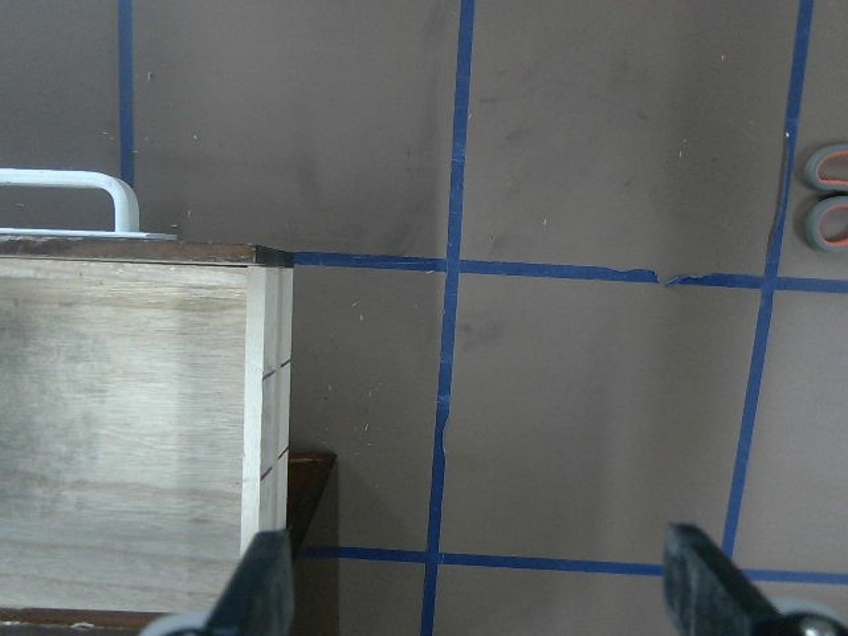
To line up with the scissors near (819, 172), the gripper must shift right.
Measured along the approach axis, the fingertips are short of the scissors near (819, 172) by 12 in.
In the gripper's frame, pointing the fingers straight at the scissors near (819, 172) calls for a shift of 11 in right and 5 in up.
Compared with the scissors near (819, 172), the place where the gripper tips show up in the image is lower.
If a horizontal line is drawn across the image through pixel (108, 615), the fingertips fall above it.
